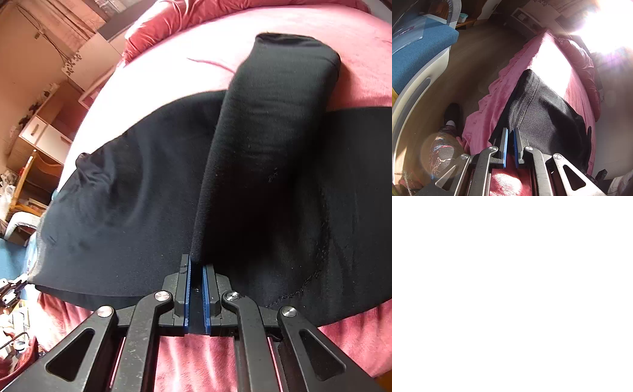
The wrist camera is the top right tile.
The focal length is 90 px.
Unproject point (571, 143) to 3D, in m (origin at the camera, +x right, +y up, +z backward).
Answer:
(0.184, -0.115, -0.217)

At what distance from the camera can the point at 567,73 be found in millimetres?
500

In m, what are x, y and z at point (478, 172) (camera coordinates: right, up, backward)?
(-0.022, -0.045, -0.048)

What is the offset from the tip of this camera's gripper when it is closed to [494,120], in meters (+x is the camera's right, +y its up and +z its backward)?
(-0.035, 0.003, -0.064)

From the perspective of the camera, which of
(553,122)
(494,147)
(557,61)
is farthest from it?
(557,61)

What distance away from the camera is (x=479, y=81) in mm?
664

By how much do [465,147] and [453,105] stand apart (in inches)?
13.51

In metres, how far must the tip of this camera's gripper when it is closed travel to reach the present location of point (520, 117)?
0.04

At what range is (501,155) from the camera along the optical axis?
0.244 feet

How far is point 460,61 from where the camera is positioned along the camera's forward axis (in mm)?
608

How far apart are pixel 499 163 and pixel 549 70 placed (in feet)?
1.24

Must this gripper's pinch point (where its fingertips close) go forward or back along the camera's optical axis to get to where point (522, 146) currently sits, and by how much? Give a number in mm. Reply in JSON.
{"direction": "back", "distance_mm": 44}

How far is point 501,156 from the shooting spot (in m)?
0.07

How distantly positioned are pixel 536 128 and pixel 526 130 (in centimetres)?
2.6

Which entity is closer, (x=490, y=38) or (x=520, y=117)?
(x=520, y=117)

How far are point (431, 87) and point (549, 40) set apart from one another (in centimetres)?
97.4

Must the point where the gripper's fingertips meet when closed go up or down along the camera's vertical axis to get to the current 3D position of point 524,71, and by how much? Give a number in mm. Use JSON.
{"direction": "up", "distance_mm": 120}

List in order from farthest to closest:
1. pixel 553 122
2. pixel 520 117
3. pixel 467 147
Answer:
pixel 467 147 → pixel 553 122 → pixel 520 117

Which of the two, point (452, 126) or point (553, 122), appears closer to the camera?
point (553, 122)

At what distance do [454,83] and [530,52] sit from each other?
52.4 centimetres

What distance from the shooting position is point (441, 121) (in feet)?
1.48

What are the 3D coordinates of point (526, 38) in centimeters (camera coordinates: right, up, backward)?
(26.1, 106.6, -118.5)

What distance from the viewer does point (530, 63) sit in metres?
0.31

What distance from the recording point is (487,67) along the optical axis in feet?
2.42

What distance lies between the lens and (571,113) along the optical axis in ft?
0.84

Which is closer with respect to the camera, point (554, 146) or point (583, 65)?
point (554, 146)

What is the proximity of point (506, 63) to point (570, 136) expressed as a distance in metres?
0.85
